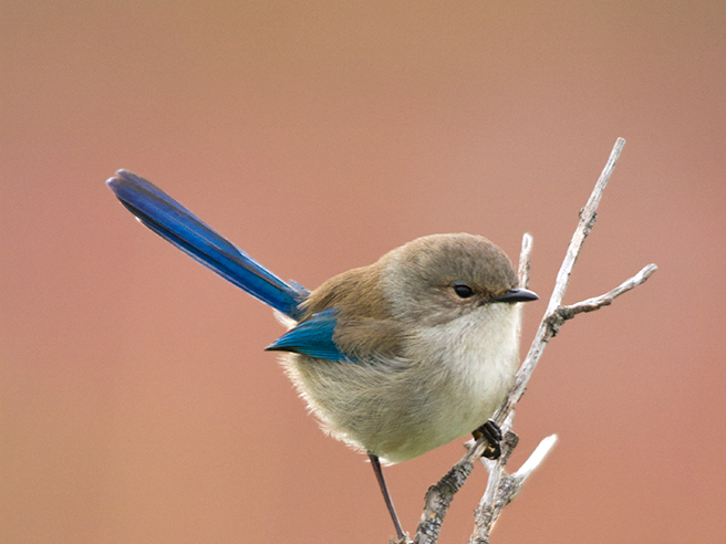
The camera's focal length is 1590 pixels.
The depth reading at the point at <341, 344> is 39.1 cm.
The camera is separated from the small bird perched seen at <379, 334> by 38.2 cm.
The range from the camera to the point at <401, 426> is 36.3 cm.
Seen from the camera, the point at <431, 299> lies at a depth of 37.8 cm.
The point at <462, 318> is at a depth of 37.0 cm.
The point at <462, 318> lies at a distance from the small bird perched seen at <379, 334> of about 2.3 cm.
